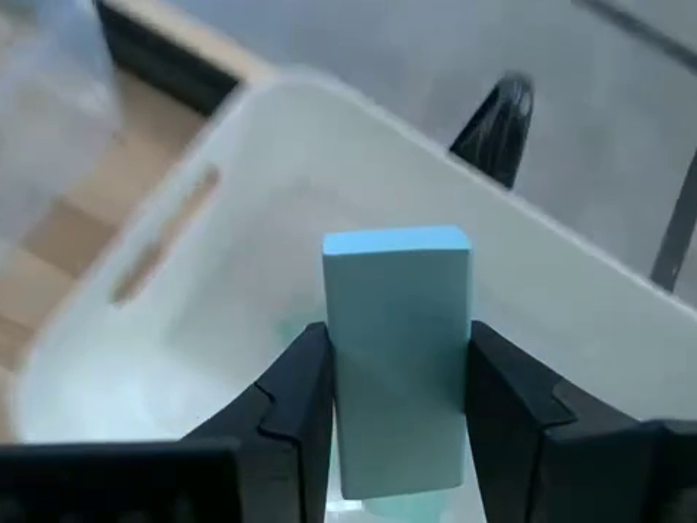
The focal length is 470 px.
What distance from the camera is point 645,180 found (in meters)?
1.292

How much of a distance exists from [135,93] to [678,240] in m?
1.424

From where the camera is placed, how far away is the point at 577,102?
1.330m

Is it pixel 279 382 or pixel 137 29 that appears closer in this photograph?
pixel 279 382

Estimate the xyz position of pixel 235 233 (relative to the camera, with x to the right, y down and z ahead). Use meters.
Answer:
(-0.051, -0.013, 0.214)

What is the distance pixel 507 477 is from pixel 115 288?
124 millimetres

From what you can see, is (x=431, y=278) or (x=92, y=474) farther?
(x=431, y=278)

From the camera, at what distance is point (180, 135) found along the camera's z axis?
23.4 cm

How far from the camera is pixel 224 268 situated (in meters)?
0.217

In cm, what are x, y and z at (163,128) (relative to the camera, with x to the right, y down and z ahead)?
(-9.3, -6.7, 23.5)

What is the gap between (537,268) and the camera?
0.611ft

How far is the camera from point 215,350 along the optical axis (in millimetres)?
214

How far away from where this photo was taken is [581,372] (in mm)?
222

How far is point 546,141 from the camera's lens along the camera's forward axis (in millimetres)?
1277

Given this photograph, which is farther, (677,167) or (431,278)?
(677,167)

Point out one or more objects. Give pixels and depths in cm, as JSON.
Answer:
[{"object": "teal block", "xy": [398, 291], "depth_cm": 8.8}]

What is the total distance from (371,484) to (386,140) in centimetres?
11.2

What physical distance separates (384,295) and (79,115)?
17.1cm
